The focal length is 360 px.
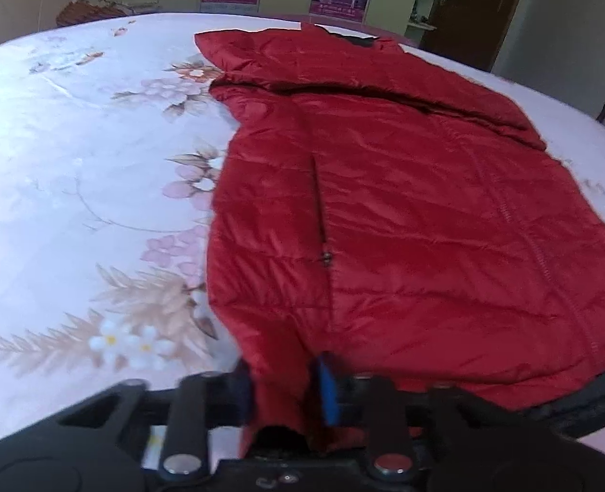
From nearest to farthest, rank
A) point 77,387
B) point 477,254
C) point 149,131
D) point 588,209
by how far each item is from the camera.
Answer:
point 77,387 → point 477,254 → point 149,131 → point 588,209

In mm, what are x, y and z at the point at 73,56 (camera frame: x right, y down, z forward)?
(-336, -295, 402)

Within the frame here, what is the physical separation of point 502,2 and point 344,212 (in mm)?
3744

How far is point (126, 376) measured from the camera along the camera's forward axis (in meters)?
0.136

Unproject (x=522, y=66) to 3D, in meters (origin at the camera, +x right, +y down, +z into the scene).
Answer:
(2.141, -1.798, 2.702)

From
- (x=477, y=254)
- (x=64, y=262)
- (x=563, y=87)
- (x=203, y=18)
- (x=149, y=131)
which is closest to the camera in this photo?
(x=64, y=262)

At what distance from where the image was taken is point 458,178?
274mm

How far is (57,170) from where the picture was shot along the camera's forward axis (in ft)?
0.727

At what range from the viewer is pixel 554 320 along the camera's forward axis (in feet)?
0.583

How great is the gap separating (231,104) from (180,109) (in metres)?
0.050

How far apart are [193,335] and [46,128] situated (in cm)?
26.5

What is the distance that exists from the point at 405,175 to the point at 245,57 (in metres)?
0.220

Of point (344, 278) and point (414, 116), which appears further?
point (414, 116)

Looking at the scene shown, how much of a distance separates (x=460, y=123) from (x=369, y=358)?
1.109 feet

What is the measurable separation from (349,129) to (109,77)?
0.961 ft

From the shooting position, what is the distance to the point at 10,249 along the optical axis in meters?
0.167

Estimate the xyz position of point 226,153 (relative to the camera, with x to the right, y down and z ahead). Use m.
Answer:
(-0.053, -0.067, 0.247)

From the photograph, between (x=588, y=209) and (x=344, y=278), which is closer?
(x=344, y=278)

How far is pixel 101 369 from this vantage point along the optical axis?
135 millimetres

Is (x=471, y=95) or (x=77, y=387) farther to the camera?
(x=471, y=95)

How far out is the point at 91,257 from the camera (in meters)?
0.176

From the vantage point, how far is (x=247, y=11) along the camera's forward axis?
2.107 m

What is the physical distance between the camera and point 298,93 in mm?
332
